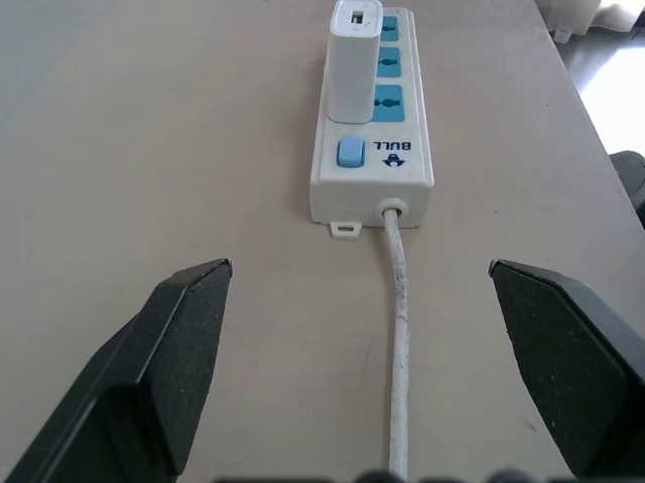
Question: distance camera the small blue switch @ column 349, row 154
Answer in inches. Digits only.
Answer: 7.2

Question: From this vantage point, how far off is pixel column 410, row 240, in inches? Digits only.
Answer: 8.0

Question: What is the distance between the camera and pixel column 611, row 247, in inches? Digits only.
Answer: 8.0

Question: From this vantage point, how far off is pixel column 481, row 253, in inches? Digits only.
Answer: 7.9

